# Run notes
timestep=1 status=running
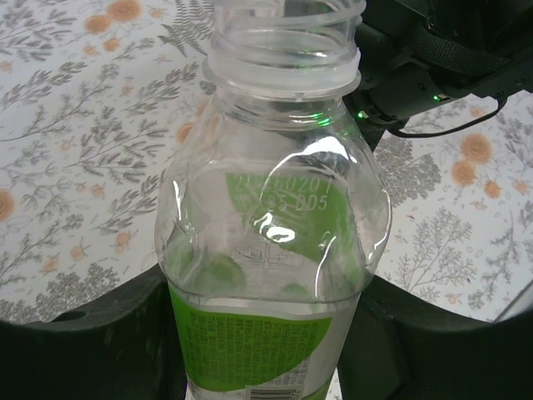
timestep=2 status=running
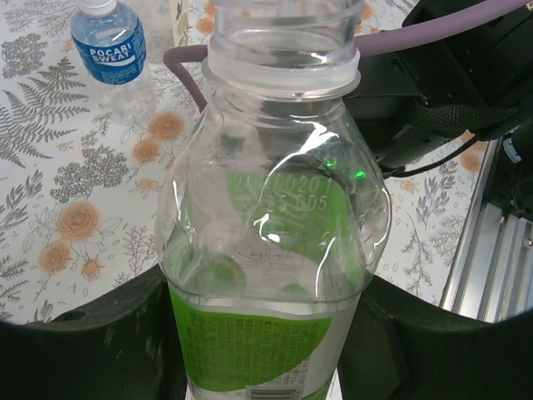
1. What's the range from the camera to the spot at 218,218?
83 millimeters
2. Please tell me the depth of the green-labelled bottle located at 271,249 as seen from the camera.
80 millimeters
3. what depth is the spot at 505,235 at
438 millimeters
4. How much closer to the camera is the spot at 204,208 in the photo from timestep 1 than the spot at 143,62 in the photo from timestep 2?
274 millimeters
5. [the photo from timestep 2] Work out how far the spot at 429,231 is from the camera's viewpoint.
423 millimeters
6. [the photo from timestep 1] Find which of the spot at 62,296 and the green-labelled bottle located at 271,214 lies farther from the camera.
the spot at 62,296
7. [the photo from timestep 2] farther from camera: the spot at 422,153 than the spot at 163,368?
yes
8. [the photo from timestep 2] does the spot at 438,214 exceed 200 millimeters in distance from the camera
yes
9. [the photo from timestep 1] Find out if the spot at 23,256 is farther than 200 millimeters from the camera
yes
